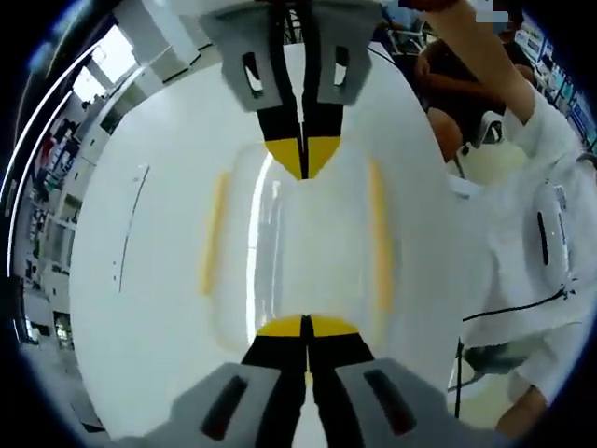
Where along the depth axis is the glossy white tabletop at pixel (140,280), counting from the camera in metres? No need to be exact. Around 0.23 m.
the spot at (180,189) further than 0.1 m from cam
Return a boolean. True
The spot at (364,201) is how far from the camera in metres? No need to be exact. Around 0.21 m.
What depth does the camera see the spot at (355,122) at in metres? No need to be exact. Around 0.25 m.
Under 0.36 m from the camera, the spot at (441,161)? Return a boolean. True
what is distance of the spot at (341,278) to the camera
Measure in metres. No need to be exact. Around 0.19 m.
